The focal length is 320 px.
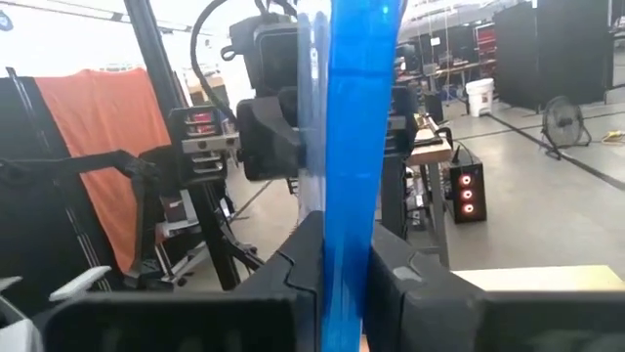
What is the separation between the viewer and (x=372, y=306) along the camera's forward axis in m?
0.084

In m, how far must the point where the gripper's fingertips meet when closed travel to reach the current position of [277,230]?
3.090

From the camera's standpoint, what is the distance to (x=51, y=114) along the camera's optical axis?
6.439ft

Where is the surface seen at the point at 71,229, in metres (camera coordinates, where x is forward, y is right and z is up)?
(1.961, -1.512, -0.346)

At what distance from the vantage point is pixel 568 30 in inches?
159.71

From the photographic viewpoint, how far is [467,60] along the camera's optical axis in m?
5.080

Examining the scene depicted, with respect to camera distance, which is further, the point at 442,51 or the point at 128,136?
the point at 442,51

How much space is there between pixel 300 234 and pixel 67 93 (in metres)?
2.648

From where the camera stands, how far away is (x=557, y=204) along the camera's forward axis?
249.3 centimetres

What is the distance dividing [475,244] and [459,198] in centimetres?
39.0

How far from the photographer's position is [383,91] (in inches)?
2.65

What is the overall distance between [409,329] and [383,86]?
50mm

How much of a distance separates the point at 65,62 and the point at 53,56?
3.91 inches

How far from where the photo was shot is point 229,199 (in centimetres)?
257.6

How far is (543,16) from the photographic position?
4096 millimetres

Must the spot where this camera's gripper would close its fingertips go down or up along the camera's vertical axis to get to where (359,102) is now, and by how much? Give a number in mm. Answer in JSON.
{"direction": "up", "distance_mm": 34}

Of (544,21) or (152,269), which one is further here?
(544,21)

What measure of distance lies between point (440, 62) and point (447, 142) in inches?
158.02

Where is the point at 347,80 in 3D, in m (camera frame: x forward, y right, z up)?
(0.067, 0.008, 0.020)

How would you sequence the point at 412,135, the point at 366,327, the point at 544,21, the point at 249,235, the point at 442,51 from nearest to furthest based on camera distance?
the point at 366,327 < the point at 412,135 < the point at 249,235 < the point at 544,21 < the point at 442,51

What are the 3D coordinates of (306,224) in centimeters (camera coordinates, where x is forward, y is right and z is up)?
(9.0, -0.1, -1.4)

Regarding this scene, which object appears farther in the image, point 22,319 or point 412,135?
point 22,319

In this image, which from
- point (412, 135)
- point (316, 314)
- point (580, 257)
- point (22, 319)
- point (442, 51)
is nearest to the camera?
point (316, 314)

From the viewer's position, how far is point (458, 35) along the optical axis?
4.997 metres

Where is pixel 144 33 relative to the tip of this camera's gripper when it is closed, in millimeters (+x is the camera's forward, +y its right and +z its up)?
(441, -306, 267)

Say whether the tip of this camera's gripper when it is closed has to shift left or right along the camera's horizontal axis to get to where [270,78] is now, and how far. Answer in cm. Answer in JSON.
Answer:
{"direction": "left", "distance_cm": 4.3}
